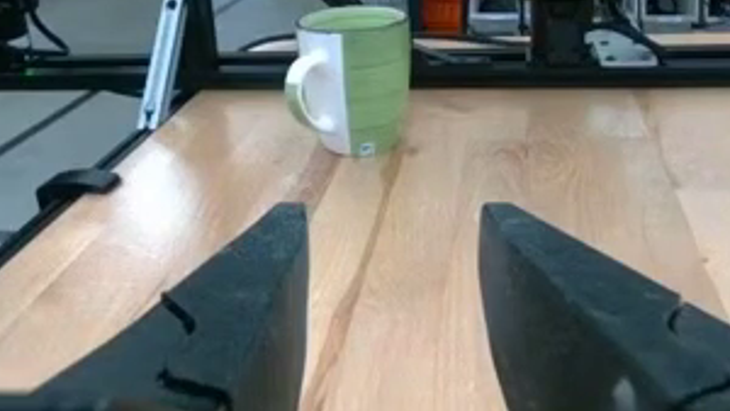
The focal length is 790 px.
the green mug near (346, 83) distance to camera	22.8 in
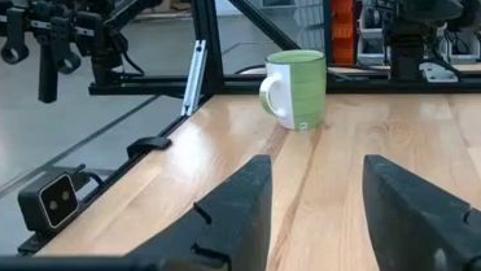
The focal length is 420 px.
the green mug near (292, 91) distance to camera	22.8 in
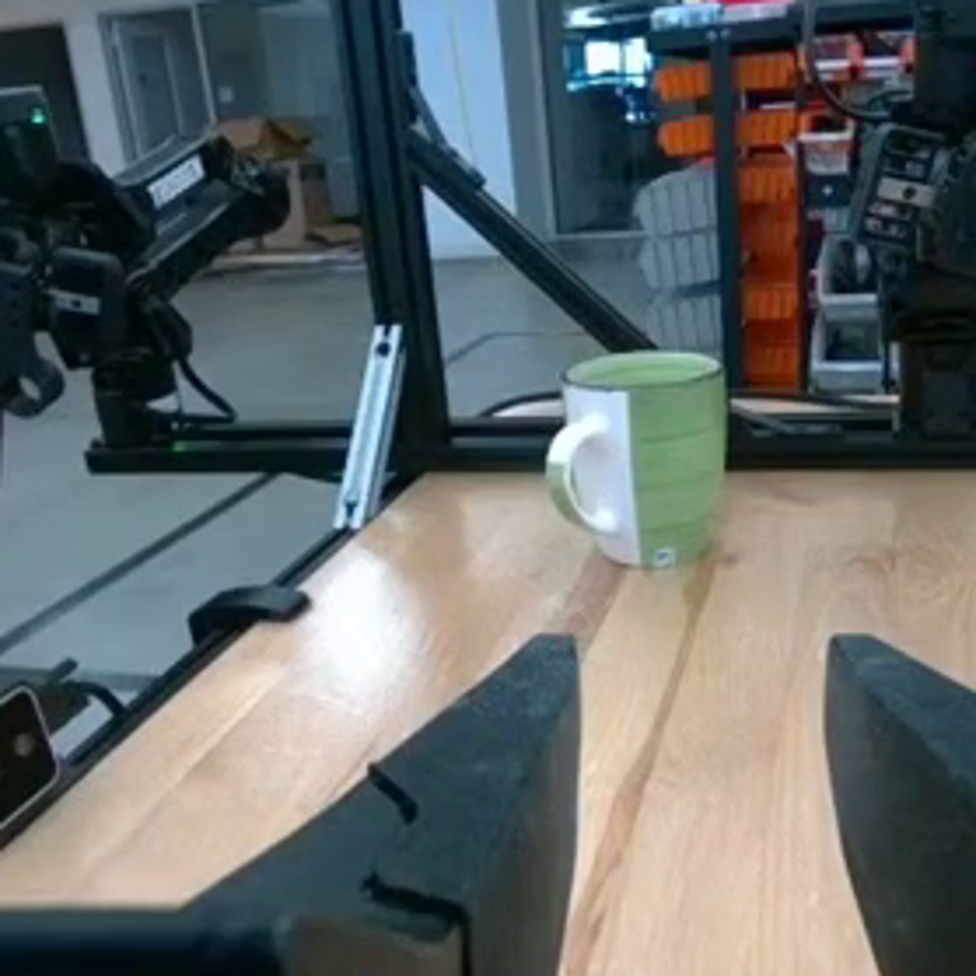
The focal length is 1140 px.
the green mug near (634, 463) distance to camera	22.8 in
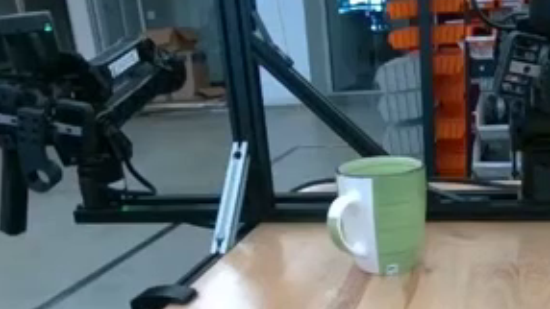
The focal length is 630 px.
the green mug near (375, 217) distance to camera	22.8 in
